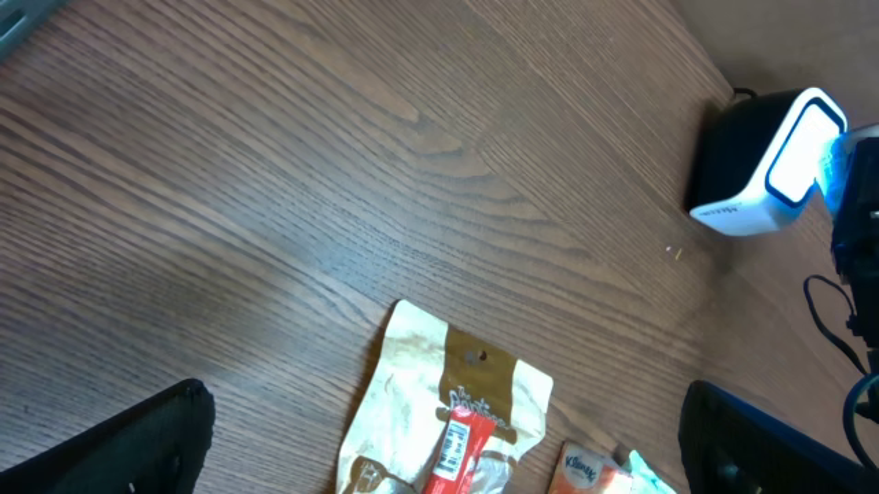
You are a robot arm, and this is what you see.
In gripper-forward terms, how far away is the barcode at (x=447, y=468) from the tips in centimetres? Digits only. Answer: 11
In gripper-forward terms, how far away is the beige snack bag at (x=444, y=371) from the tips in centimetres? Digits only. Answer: 15
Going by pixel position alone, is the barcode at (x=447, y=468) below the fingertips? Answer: yes
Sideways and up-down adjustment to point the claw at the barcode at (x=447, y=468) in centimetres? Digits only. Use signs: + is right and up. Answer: [0, -17]
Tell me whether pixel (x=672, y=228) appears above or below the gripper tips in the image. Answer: above
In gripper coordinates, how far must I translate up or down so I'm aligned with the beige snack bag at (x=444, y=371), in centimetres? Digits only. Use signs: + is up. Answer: -13
